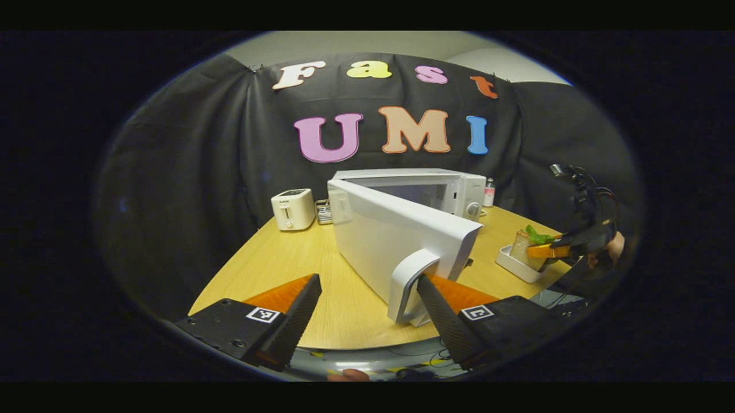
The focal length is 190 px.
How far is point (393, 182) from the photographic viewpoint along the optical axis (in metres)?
0.424

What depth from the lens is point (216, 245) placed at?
2.018ft

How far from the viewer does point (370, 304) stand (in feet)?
0.936

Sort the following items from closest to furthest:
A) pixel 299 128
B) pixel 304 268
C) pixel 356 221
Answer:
pixel 356 221
pixel 304 268
pixel 299 128

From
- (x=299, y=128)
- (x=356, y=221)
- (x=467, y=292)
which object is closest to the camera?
(x=467, y=292)

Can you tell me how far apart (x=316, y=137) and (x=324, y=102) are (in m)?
0.197

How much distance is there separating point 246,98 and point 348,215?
35.97 inches

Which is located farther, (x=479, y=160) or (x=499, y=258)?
(x=479, y=160)

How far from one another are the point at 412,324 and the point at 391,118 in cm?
85.7

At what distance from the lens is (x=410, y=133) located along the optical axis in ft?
2.557

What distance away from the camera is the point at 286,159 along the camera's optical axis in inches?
29.80

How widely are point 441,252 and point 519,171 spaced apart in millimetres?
1120

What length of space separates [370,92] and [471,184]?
0.658 m

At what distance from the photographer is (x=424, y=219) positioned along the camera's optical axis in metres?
0.158

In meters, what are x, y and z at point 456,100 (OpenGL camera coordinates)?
(0.486, 0.676, -0.736)

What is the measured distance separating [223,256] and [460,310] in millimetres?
946

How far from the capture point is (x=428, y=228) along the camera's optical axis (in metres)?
0.152

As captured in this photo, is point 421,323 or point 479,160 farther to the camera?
point 479,160

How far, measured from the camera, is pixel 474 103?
739 mm

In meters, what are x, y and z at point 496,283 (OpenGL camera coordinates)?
(0.278, -0.177, -0.291)

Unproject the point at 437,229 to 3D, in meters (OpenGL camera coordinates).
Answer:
(0.058, -0.018, -0.143)

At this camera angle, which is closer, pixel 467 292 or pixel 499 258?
pixel 467 292

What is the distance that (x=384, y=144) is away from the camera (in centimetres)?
78.7
